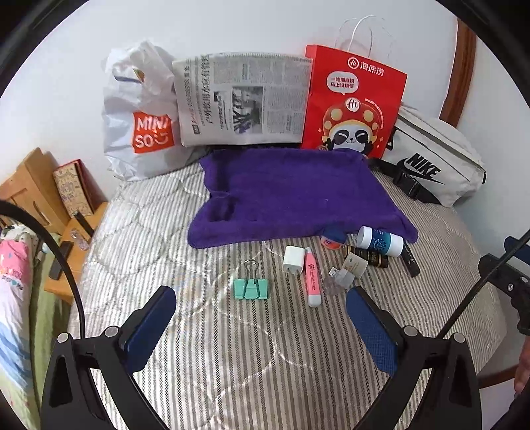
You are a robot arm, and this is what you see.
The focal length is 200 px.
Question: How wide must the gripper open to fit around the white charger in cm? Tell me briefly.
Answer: It's about 2.7 centimetres across.

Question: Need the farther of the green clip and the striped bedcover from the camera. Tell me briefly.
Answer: That's the green clip.

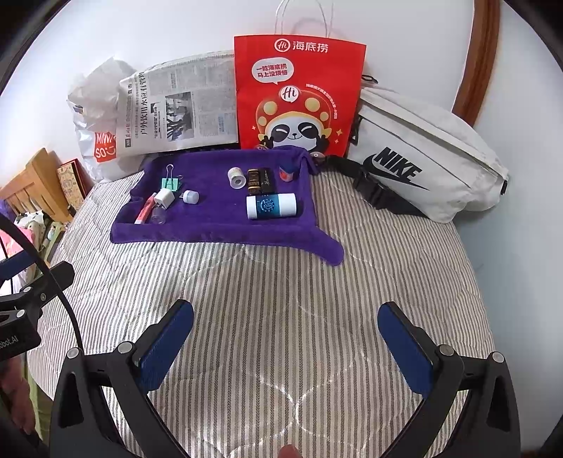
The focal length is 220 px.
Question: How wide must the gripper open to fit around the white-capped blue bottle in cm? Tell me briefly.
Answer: It's about 3.6 centimetres across.

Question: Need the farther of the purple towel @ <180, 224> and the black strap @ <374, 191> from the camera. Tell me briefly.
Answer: That's the black strap.

